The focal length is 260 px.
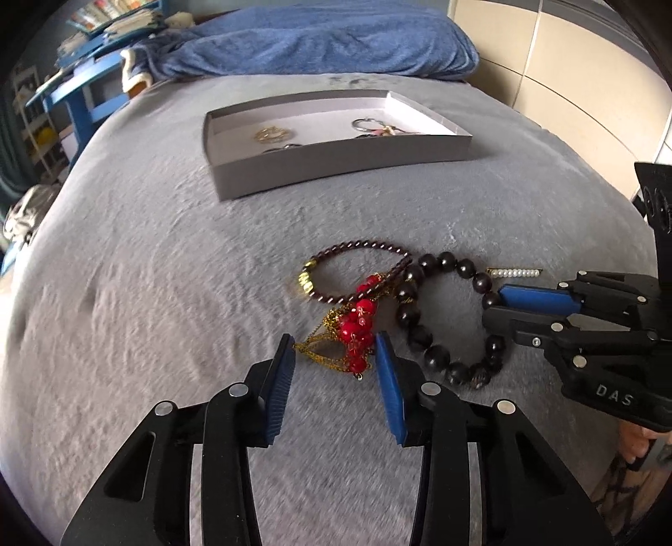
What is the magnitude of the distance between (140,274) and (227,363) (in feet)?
0.332

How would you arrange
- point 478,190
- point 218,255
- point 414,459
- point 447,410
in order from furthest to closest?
point 478,190 → point 218,255 → point 414,459 → point 447,410

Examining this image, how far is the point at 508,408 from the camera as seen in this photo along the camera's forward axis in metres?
0.061

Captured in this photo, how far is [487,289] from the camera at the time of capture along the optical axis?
0.153 meters

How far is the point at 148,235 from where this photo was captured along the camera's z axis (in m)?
0.171

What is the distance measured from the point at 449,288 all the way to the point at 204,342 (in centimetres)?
15.2

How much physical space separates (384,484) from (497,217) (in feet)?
0.776

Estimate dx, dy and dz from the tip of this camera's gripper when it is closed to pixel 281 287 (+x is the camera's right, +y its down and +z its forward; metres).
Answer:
(-0.033, -0.029, 0.021)

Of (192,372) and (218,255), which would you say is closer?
(192,372)

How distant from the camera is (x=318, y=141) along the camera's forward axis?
27.1 centimetres

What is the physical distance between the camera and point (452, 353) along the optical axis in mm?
131

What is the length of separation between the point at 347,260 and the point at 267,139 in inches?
8.09

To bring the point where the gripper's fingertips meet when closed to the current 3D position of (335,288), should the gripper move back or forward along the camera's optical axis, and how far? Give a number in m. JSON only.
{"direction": "forward", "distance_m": 0.024}

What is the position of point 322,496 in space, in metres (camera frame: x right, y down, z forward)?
(-0.006, 0.097, 0.084)

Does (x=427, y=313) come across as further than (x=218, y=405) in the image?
Yes

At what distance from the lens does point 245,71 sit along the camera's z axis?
633mm

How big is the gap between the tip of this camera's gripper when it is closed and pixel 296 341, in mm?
21

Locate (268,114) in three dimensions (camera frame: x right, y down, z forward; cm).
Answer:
(-9.6, -23.1, 30.4)

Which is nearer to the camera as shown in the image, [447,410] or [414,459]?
[447,410]

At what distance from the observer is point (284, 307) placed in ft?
0.473

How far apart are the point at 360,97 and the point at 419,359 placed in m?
0.390

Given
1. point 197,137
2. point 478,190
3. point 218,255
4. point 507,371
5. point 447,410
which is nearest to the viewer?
point 447,410

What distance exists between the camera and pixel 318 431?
10.4 cm

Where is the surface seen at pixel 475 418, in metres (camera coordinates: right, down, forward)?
(0.044, 0.045, 0.065)

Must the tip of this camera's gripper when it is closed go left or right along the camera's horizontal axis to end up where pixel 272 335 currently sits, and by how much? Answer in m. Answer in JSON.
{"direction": "left", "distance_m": 0.034}

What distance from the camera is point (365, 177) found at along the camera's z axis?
0.226 m

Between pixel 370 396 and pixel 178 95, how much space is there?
0.796m
